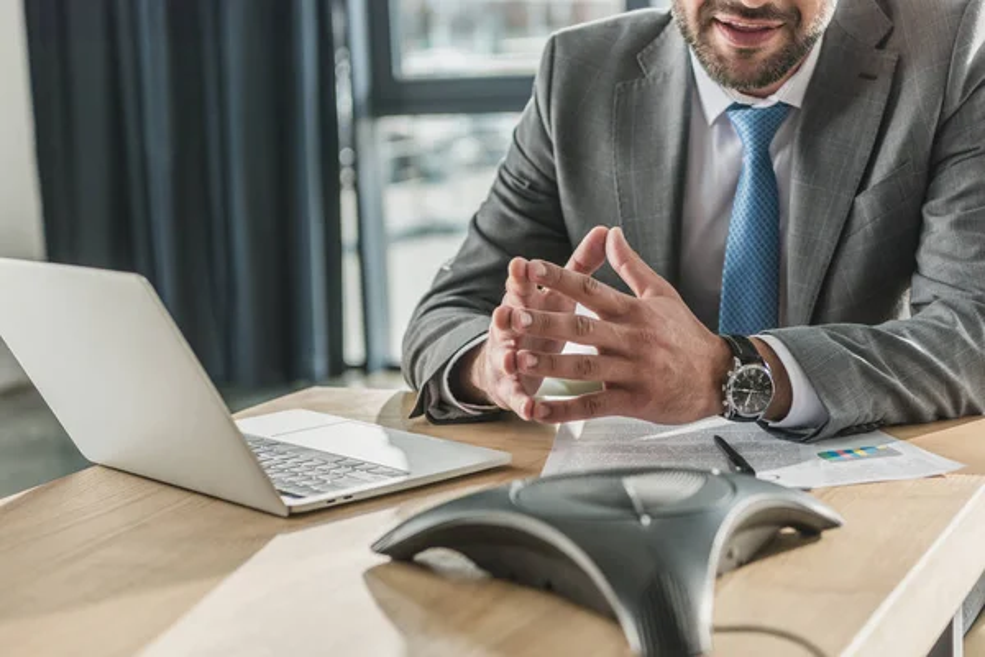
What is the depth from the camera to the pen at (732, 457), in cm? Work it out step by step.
Edge pixels: (713, 435), (753, 475)
True size parallel to the image plane ≈ 4.4 cm
Size in pixels = √((753 - 713)² + (475 - 435)²) = 57 px
Focal length ≈ 1270 px
Distance from the camera = focal length × true size / size in pixels = 1270 × 4.4 / 57 = 98.0 cm
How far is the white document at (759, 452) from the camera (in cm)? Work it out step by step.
Edge pixels: (553, 441), (960, 465)
True size parallel to the image plane ≈ 32.6 cm
Size in pixels = √((960 - 553)² + (465 - 441)²) = 408 px
Distance from the camera = focal length × true size / size in pixels = 1270 × 32.6 / 408 = 101.5 cm
